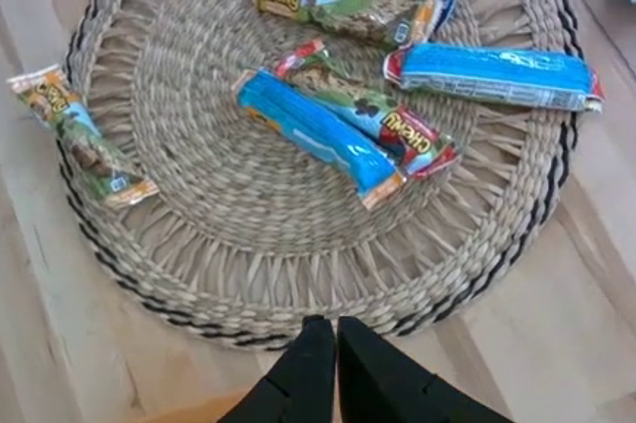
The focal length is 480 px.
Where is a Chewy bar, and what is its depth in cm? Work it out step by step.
Pixel: (537, 79)
Endpoints: (384, 65), (600, 84)
Size in pixels = sqrt((600 - 384)**2 + (84 - 65)**2) = 217 px
Physical size ~ 13.0 cm
Depth = focal length * physical size / size in pixels = 480 * 13.0 / 217 = 28.8 cm
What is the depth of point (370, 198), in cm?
29.7
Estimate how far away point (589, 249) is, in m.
0.29
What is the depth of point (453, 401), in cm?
6.8
